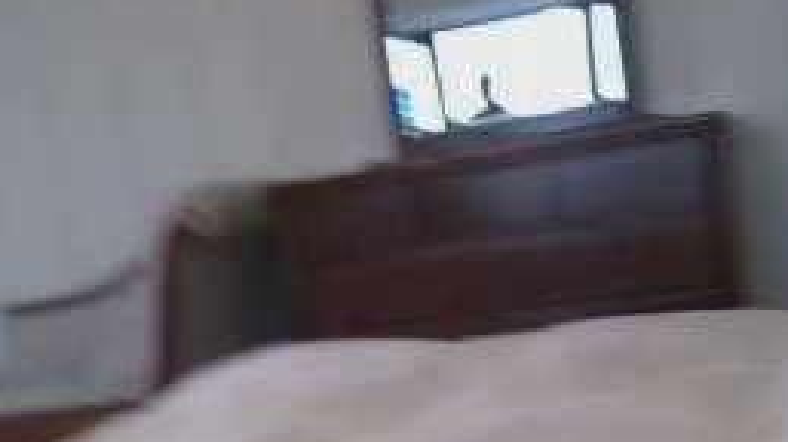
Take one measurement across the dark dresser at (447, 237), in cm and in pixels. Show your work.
Actual size ≈ 109.1 cm
Opposite edges: (288, 255), (727, 207)
Size in pixels = sqrt((727 - 288)^2 + (255 - 207)^2) = 442 px
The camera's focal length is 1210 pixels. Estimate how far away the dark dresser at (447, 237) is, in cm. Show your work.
Depth = focal length * actual size / size in pixels = 1210 * 109.1 / 442 = 298.7 cm
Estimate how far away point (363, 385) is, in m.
1.126
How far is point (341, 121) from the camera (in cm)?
343.5
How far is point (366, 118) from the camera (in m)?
3.415
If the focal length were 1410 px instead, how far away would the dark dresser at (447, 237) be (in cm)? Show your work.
Depth = focal length * actual size / size in pixels = 1410 * 109.1 / 442 = 348.0 cm
